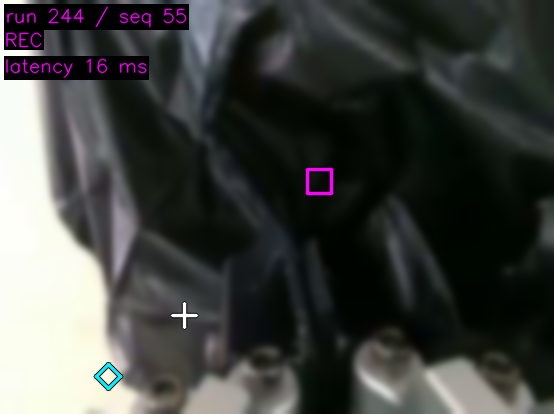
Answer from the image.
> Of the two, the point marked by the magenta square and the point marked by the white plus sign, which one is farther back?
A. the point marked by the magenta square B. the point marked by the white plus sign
B
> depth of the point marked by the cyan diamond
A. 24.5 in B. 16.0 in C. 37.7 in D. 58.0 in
B
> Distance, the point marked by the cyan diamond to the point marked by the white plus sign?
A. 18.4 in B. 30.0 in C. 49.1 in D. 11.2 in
D
